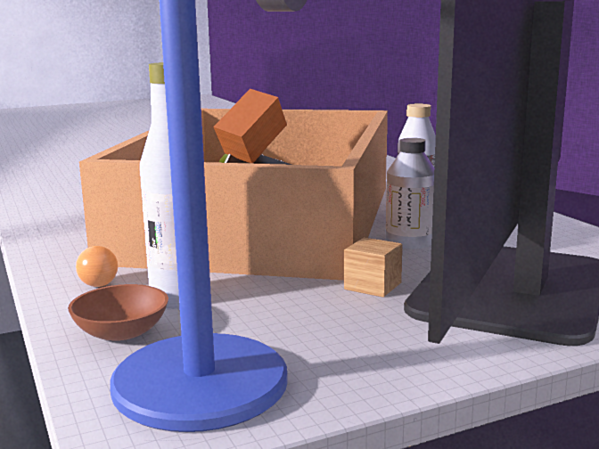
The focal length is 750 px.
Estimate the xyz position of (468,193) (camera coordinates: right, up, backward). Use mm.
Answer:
(113, 21, -503)

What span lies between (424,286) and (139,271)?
312 mm

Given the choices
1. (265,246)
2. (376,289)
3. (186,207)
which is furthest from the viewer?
(265,246)

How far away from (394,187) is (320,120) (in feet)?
0.982

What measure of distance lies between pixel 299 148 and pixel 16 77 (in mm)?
1245

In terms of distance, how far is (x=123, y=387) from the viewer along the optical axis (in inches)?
21.77

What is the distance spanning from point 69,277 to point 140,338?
0.617ft

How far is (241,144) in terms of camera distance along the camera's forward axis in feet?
3.170

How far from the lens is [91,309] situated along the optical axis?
2.265 ft

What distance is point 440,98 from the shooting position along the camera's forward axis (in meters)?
0.434

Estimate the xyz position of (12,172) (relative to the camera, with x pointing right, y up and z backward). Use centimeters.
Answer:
(-50.5, 9.2, -131.2)

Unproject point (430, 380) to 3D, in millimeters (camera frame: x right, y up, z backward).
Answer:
(102, -122, -585)

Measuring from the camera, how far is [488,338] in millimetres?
654

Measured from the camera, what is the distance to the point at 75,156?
1437 millimetres

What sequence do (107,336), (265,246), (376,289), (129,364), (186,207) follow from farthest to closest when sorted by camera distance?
(265,246) > (376,289) > (107,336) > (129,364) > (186,207)

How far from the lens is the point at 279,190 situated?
2.549ft

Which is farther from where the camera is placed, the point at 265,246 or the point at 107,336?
the point at 265,246

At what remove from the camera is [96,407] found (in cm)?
55.3

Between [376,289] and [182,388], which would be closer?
[182,388]

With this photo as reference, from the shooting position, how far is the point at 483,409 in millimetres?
572

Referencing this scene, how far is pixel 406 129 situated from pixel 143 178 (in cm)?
39.7

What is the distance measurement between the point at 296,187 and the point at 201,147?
0.258 m
